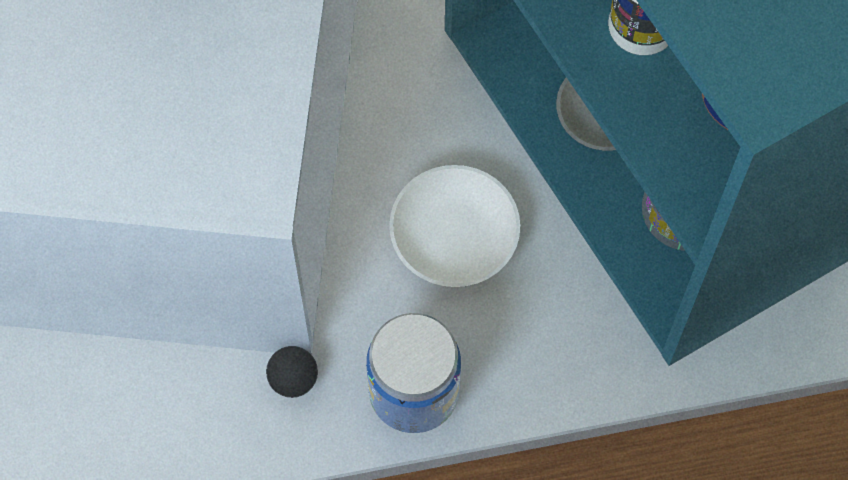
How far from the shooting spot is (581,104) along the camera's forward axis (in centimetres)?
158.2

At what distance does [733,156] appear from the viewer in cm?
135.0

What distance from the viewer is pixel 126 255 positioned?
4.412 ft

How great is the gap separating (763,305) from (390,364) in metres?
0.307

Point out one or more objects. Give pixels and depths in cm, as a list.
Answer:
- jar (413,373): 141.6 cm

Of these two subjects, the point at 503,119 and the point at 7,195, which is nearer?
the point at 7,195

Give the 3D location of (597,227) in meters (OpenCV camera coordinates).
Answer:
(0.138, -0.010, 1.548)

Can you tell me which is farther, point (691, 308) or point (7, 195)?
point (691, 308)

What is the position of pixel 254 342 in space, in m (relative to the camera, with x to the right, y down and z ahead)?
(-0.131, 0.079, 1.502)

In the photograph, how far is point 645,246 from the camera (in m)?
1.542

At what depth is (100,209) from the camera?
1.289m

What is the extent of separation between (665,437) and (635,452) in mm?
38

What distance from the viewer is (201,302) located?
142.4 cm

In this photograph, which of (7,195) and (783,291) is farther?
(783,291)

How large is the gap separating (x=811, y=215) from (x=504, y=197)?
289 mm

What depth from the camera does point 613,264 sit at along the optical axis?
153.7 cm

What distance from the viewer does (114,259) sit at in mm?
1355

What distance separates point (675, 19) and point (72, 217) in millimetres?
419
